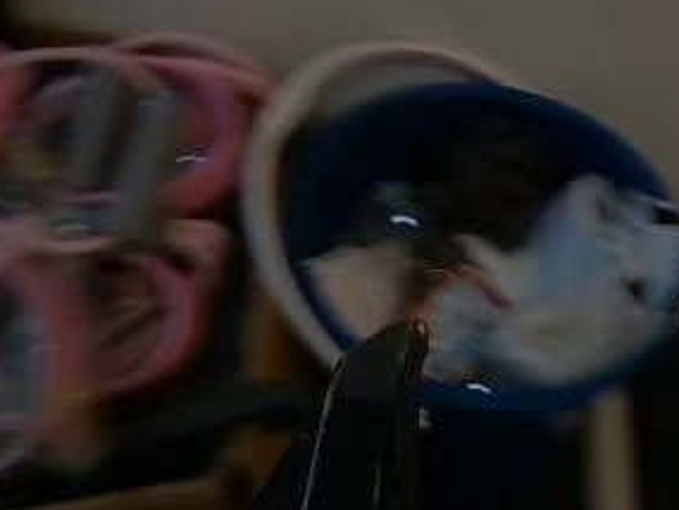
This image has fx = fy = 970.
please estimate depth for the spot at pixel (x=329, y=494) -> It's 77 mm away.
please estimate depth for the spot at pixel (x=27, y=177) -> It's 669 mm away.
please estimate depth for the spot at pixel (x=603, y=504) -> It's 890 mm away.
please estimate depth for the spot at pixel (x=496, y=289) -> It's 742 mm away.
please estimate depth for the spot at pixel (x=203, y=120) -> It's 702 mm away.
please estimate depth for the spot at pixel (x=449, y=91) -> It's 791 mm away.
